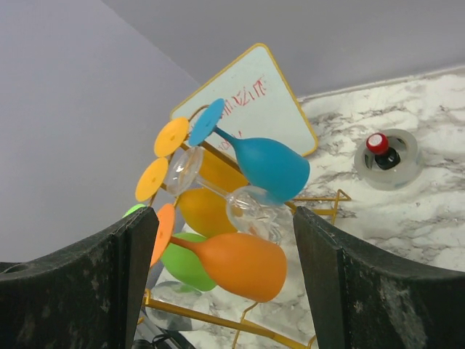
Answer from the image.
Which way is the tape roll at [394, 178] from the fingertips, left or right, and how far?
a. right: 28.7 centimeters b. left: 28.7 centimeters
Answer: a
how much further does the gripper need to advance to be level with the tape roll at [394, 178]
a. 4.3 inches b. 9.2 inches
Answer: b
